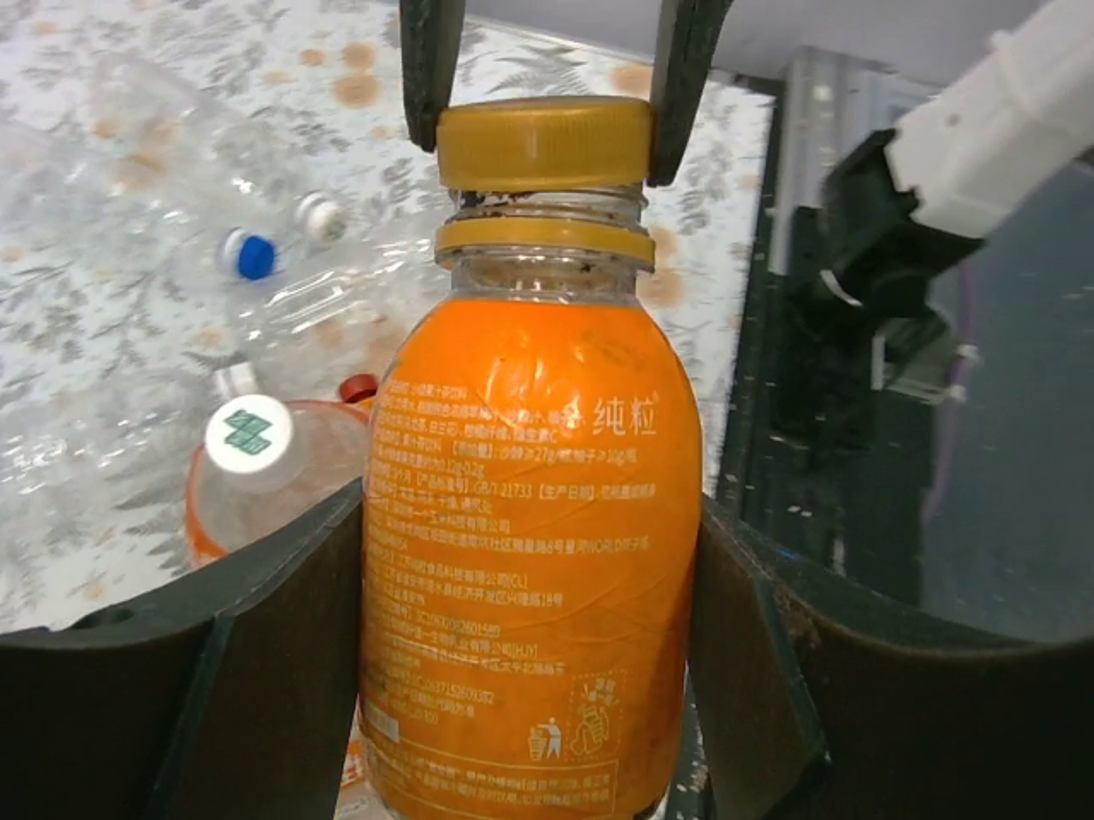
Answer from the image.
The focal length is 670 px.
**To make the white cap at pixel 252,436 as far from the camera as the yellow cap at pixel 537,144, which way would the white cap at pixel 252,436 need to move, away from the camera or toward the camera?**
Toward the camera.

**A cursor meant for the orange bottle at pixel 534,491 was placed on the white cap at pixel 252,436 by mistake. Which direction, as seen in this photo, corrects it: right or left?**
Right.

**Moving at the same steady speed straight from the camera, which could the gripper reach last, the white cap at pixel 252,436 or the orange bottle at pixel 534,491?**
The white cap.

**If the white cap at pixel 252,436 were pushed directly toward the centre of the photo, which way would it move in the image, right or left?**
Right.

**If y counts upward from the bottom of the image, does min(y of the yellow cap at pixel 537,144, y of the orange bottle at pixel 534,491) equal the y of the yellow cap at pixel 537,144?**
No.

